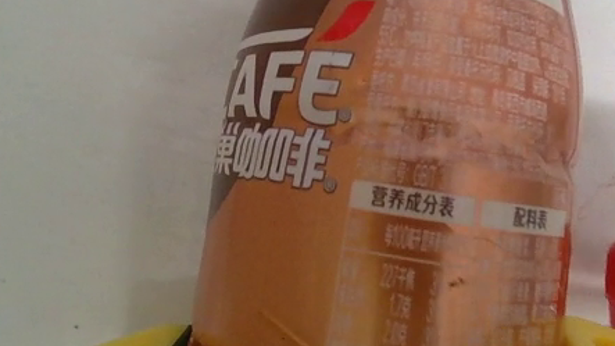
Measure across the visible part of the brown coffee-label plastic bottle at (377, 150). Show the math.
Actual size ~ 4.9 cm
Edges: (221, 134), (571, 171)
Apparent size = sqrt((571 - 221)**2 + (171 - 134)**2) = 352 px
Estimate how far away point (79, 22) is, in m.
0.115
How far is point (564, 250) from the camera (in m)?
0.075
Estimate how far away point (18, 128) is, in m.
0.112
